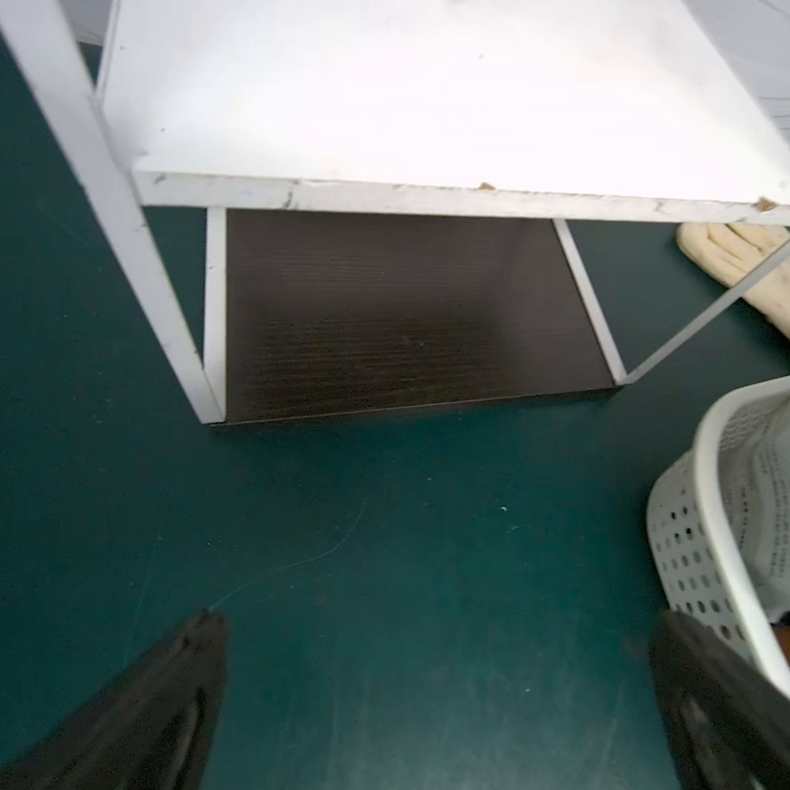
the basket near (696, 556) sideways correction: 5.4 inches right
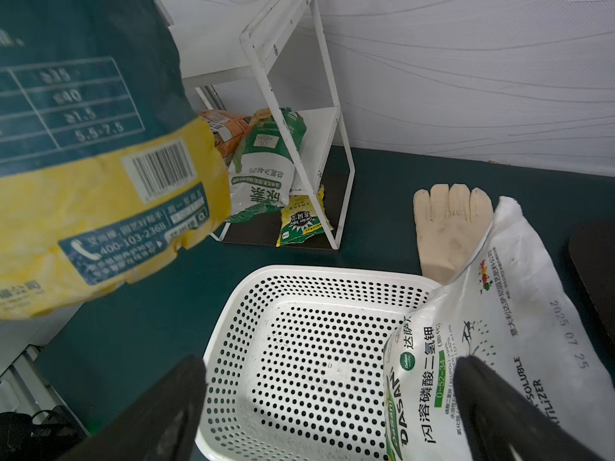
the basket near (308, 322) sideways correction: 1.2 inches left
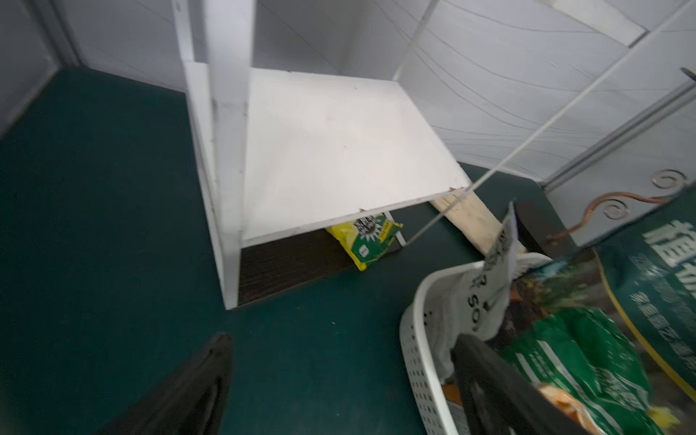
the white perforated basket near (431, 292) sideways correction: 4.6 inches right
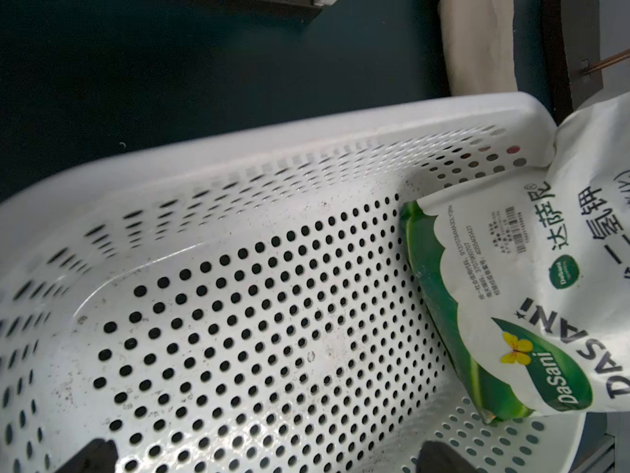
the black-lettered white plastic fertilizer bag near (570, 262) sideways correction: 6.9 inches right
